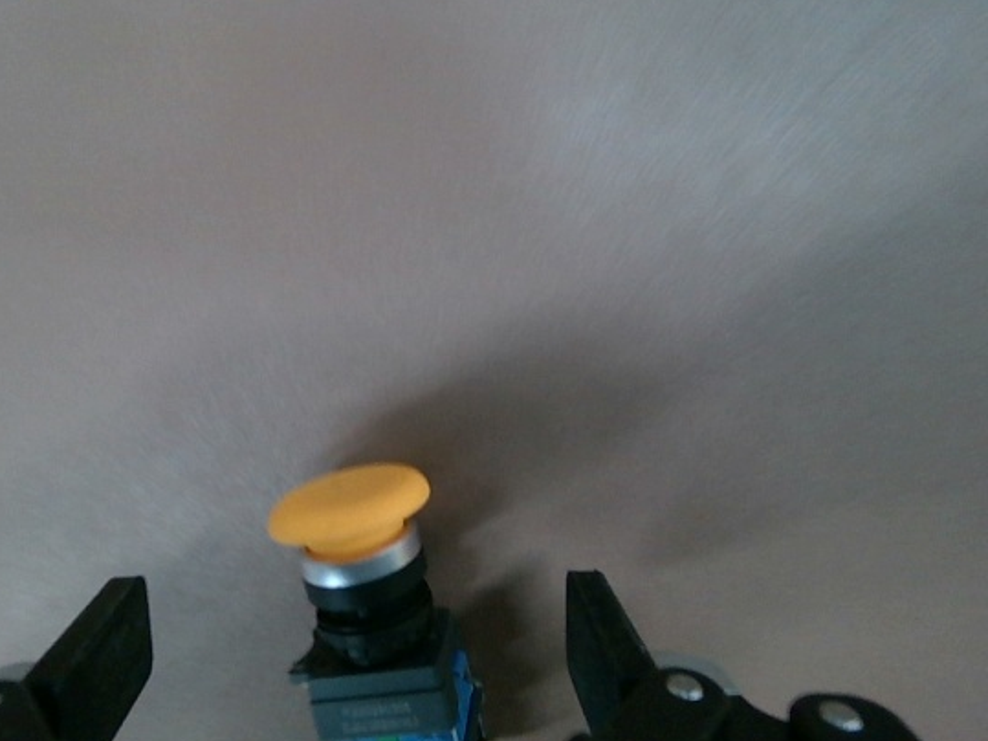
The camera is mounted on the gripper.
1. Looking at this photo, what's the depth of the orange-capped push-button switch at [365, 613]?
16 cm
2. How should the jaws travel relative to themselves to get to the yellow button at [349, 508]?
0 cm to the left / 2 cm up / 0 cm forward
